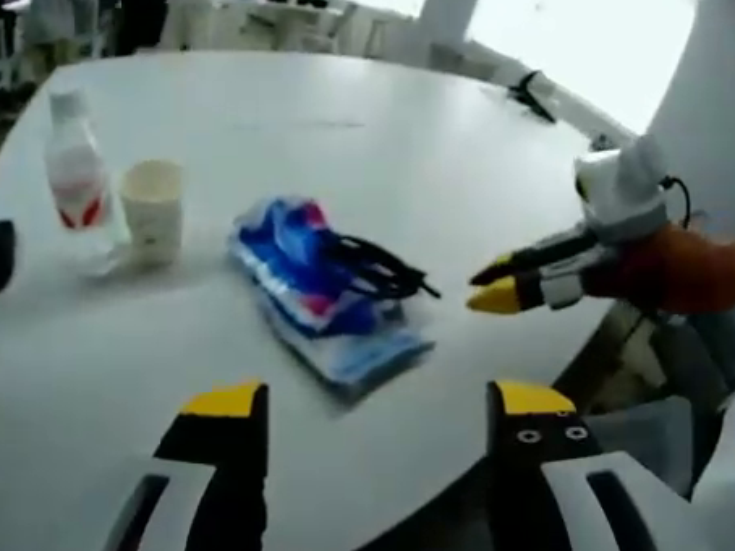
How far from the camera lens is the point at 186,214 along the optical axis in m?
0.352

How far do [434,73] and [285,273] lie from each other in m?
1.412

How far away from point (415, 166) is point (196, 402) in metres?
0.559

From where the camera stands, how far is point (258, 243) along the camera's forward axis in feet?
1.048

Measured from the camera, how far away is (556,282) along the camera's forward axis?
9.30 inches

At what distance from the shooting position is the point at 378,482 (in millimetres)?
224

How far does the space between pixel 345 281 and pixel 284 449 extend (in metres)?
0.148

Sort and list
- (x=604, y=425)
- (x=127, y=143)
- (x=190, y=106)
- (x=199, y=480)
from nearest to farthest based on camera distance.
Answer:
1. (x=199, y=480)
2. (x=604, y=425)
3. (x=127, y=143)
4. (x=190, y=106)

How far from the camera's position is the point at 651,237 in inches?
7.84

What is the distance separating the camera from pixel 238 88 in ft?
2.123

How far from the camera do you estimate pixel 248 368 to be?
26.0 cm

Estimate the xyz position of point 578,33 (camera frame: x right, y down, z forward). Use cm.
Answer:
(157.5, -174.5, 170.8)

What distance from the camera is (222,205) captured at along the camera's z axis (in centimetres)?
38.1

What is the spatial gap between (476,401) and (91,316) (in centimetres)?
35.9

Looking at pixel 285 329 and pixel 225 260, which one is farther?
pixel 225 260

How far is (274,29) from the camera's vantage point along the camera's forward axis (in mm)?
3074

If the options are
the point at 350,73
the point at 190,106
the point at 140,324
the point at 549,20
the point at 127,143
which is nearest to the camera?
the point at 140,324

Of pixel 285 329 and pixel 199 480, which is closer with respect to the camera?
pixel 199 480

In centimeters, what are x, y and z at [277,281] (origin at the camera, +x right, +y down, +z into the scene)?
(-8.2, 0.6, 30.6)

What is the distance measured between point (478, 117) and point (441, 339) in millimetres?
904

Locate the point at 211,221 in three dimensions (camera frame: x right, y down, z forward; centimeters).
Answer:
(-17.7, -5.8, 35.8)

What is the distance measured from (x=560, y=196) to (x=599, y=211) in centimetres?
59.0

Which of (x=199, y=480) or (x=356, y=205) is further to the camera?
(x=356, y=205)
